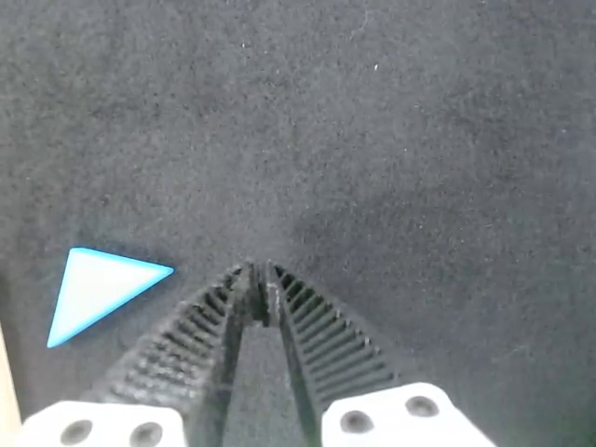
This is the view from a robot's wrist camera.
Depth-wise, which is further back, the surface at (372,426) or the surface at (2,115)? surface at (2,115)
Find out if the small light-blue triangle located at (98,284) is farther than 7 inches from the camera no
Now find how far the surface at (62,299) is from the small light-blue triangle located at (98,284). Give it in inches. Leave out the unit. 0.5
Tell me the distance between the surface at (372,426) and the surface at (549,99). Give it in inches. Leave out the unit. 5.1
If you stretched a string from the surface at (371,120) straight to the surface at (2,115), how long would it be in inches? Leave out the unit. 5.2
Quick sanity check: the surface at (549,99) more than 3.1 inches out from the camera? yes
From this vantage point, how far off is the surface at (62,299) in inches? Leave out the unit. 5.5
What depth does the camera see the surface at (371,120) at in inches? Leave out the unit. 5.8
